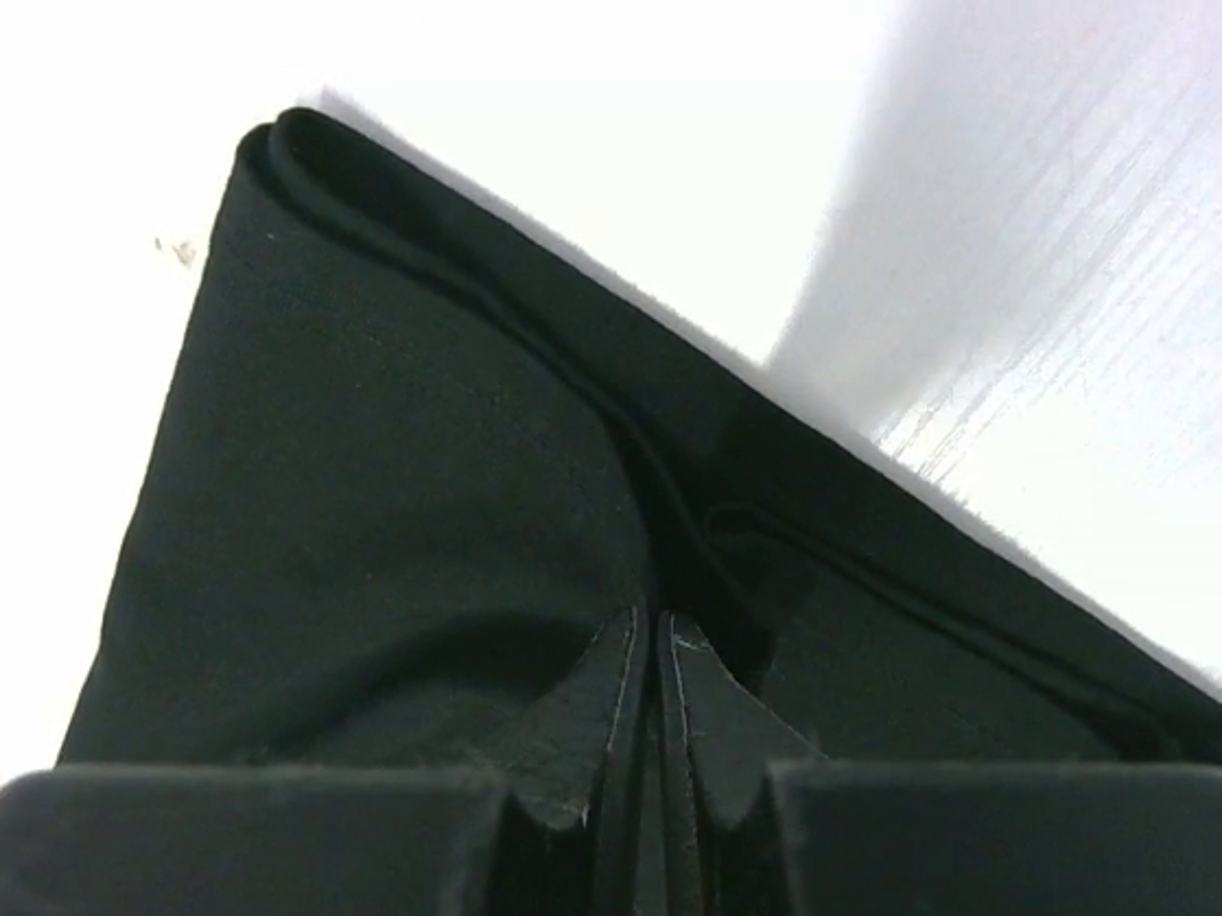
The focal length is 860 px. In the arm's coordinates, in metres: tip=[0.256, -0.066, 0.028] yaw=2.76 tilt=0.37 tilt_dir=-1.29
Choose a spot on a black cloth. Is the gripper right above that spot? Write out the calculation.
Black cloth: at (414, 484)
Spot straight below the gripper: (678, 560)
Gap right in the image: about -0.055 m
Gap up in the image: about 0.008 m
Image right, in the arm's axes = (cos(yaw), sin(yaw)) = (cos(2.76), sin(2.76)) = (-0.928, 0.372)
Image up, in the arm's axes = (-sin(yaw), cos(yaw)) = (-0.372, -0.928)
Move = gap right * image right + gap up * image up = -0.055 * (-0.928, 0.372) + 0.008 * (-0.372, -0.928) = (0.048, -0.028) m
New position = tip + move = (0.256, -0.066) + (0.048, -0.028) = (0.304, -0.094) m
Distance to move = sqrt(0.048^2 + (-0.028)^2) = 0.056 m
Lined up (within 0.02 m)? 0.056 >= 0.02, so no
